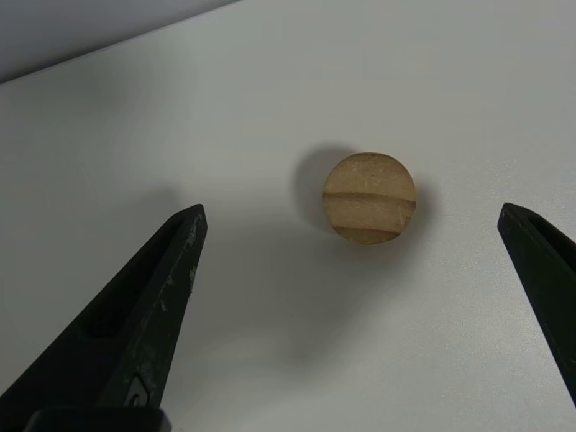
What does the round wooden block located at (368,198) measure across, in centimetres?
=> 3.2
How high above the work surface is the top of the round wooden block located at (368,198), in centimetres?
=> 2.6
